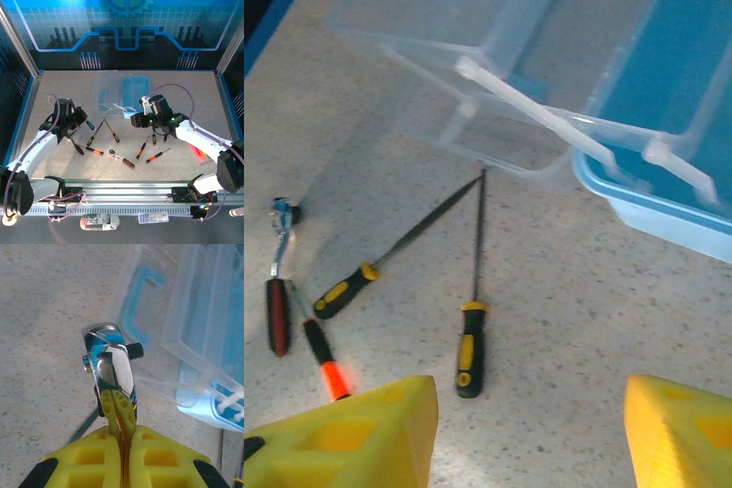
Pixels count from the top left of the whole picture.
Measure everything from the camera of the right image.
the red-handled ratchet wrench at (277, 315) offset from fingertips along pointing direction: 20.3cm
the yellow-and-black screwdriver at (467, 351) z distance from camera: 25.4cm
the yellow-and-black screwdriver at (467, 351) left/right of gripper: left
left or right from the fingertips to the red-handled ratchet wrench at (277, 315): left
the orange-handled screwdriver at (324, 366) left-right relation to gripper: left
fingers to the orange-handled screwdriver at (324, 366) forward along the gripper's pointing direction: 16.2cm
